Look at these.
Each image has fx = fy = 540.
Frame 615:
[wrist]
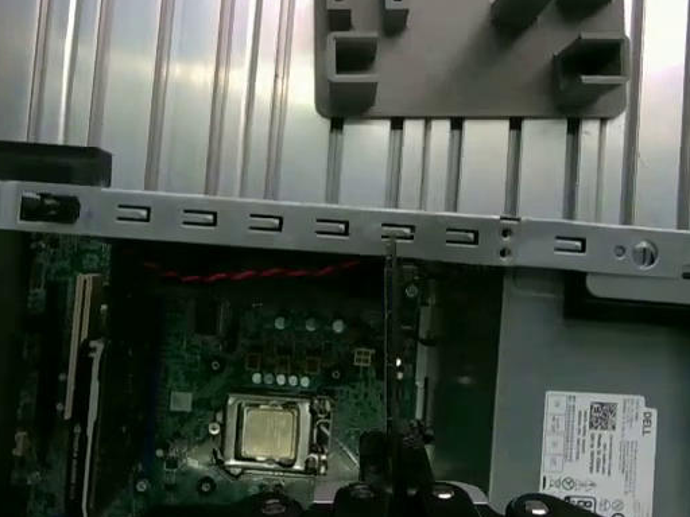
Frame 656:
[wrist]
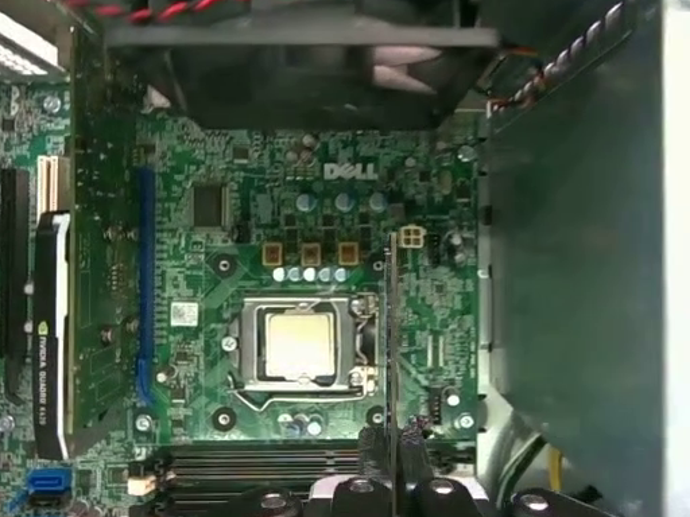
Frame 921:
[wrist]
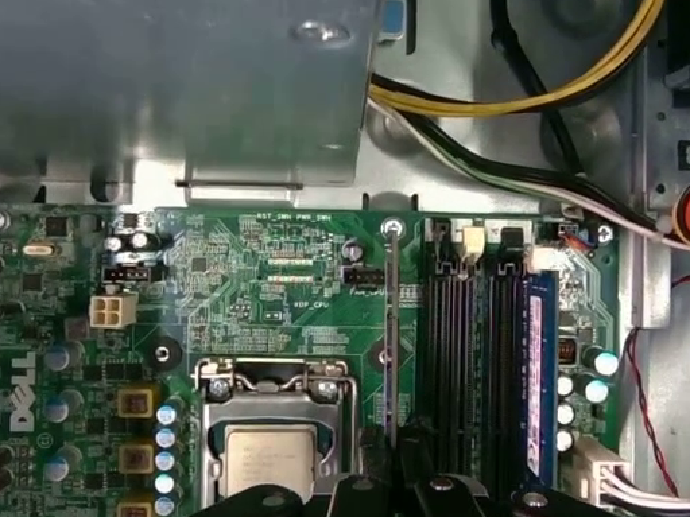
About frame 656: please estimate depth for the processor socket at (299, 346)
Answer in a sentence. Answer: The processor socket at (299, 346) has a depth from the camera of 10.2 inches.
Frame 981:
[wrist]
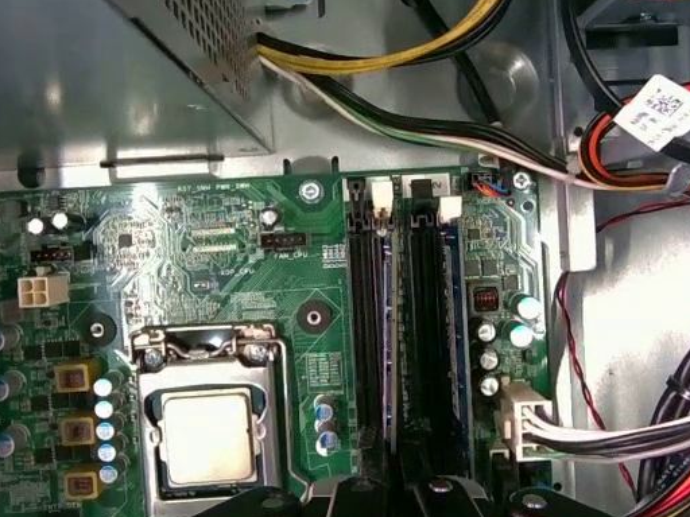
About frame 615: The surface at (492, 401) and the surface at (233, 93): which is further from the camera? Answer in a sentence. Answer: When the surface at (492, 401) and the surface at (233, 93) are compared by camera distance, the farther is the surface at (233, 93).
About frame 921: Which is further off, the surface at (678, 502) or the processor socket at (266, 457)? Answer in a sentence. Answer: For the surface at (678, 502) versus the processor socket at (266, 457), the deeper object is the processor socket at (266, 457).
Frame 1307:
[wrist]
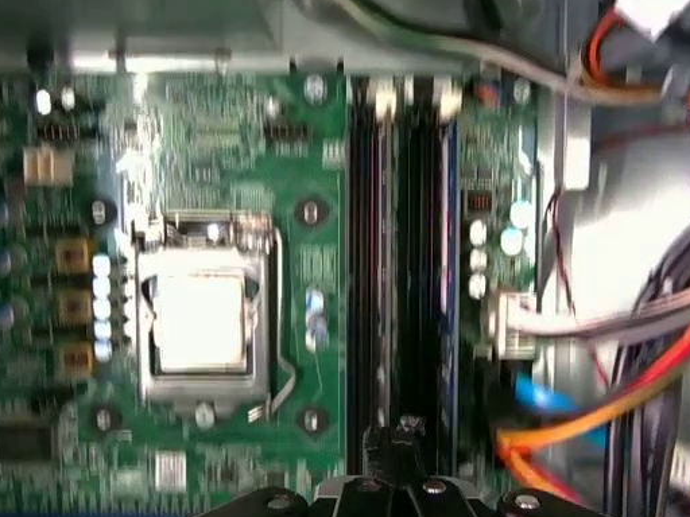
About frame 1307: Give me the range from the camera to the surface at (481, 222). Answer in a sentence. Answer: Along the camera's viewing axis, the surface at (481, 222) is 7.2 inches out.
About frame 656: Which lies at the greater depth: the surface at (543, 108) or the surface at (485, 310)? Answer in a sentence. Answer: Of the surface at (543, 108) and the surface at (485, 310), the one sitting further away is the surface at (485, 310).
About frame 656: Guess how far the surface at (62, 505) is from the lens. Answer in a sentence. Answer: The z-distance from the camera to the surface at (62, 505) is 10.2 inches.
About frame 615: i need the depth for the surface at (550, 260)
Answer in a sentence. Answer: Measured from the camera, the surface at (550, 260) is 7.2 inches away.
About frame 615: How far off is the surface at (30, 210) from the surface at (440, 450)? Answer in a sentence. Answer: As the crow flies, the surface at (440, 450) to the surface at (30, 210) is 9.0 inches.
